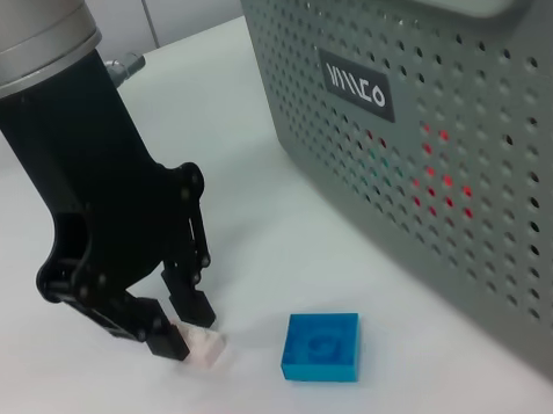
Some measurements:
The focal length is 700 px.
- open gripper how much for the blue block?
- ~3.2 cm
